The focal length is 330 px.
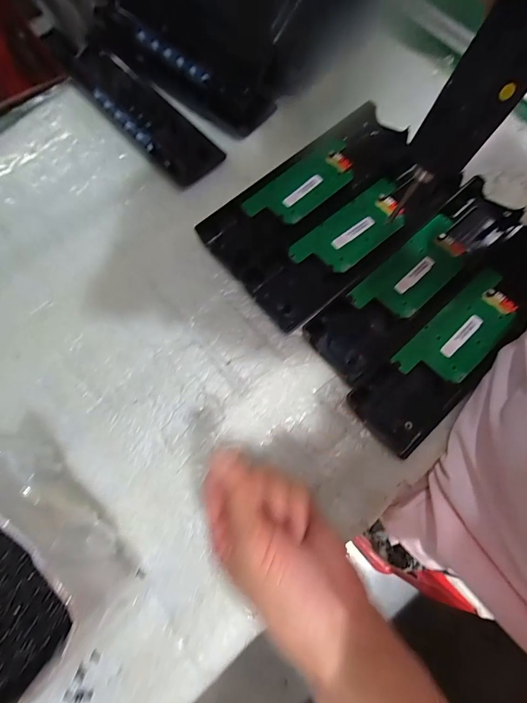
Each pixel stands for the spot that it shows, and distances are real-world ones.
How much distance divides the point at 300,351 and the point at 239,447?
3.97 inches

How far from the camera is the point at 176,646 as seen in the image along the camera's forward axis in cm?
23.9

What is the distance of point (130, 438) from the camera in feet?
0.919

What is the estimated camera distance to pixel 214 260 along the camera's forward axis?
0.326 m

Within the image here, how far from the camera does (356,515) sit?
0.264m

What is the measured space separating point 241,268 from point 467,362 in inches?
8.74

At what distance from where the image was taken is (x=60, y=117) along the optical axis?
0.382 metres

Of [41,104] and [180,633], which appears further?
[41,104]

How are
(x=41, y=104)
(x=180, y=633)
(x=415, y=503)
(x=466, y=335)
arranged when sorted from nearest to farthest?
(x=180, y=633)
(x=466, y=335)
(x=415, y=503)
(x=41, y=104)

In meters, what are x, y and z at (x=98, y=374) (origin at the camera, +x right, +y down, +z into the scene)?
(-0.151, 0.021, 0.299)

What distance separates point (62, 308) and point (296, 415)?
0.799 ft

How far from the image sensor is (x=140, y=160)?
1.172ft

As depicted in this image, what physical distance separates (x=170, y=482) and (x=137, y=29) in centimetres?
51.6

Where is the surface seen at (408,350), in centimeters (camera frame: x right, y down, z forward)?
(12.9, -0.1, 28.9)

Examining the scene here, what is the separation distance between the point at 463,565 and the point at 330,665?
14.5 centimetres

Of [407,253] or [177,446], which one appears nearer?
[177,446]

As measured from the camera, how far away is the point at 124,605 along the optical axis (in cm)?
24.4

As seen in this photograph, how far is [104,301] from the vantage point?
313 mm

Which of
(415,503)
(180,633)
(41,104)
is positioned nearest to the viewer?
(180,633)

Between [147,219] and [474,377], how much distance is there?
0.350 metres

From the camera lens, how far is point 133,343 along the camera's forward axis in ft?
0.996

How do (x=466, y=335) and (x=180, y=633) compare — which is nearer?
(x=180, y=633)

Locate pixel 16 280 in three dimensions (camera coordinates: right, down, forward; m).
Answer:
(-0.240, -0.069, 0.316)
